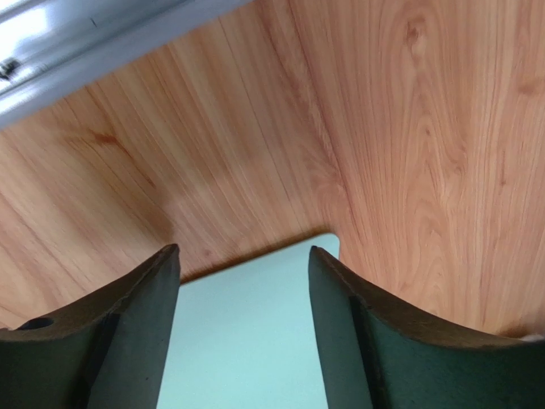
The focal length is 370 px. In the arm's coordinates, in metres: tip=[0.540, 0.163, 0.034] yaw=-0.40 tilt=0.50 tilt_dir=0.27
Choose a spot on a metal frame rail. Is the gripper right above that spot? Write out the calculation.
Metal frame rail: at (5, 77)
Where the gripper would land: (228, 231)
Gap right in the image ≈ -0.065 m
Gap up in the image ≈ 0.071 m
Image right, in the arm's axes = (cos(yaw), sin(yaw)) = (cos(-0.40), sin(-0.40)) = (0.921, -0.389)
Image up, in the arm's axes = (-sin(yaw), cos(yaw)) = (0.389, 0.921)
Move = gap right × image right + gap up × image up = -0.065 × (0.921, -0.389) + 0.071 × (0.389, 0.921) = (-0.032, 0.091) m
Goal = tip + move = (0.540, 0.163) + (-0.032, 0.091) = (0.508, 0.254) m
Distance to move = √((-0.032)² + 0.091²) = 0.096 m
Lined up (within 0.02 m)? 0.096 ≥ 0.02, so no
